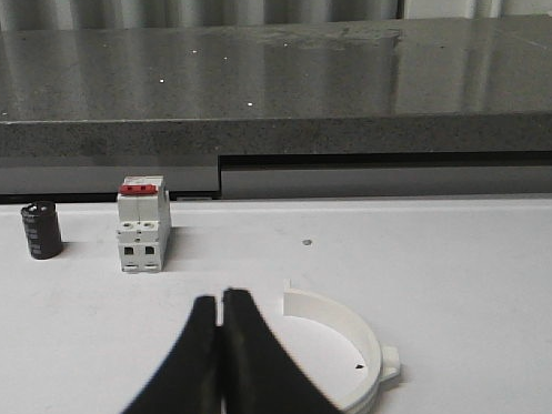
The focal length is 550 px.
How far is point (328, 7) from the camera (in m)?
1.056
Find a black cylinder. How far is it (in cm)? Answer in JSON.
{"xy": [39, 215], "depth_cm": 48.7}
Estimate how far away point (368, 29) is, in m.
1.010
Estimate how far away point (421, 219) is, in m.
0.544
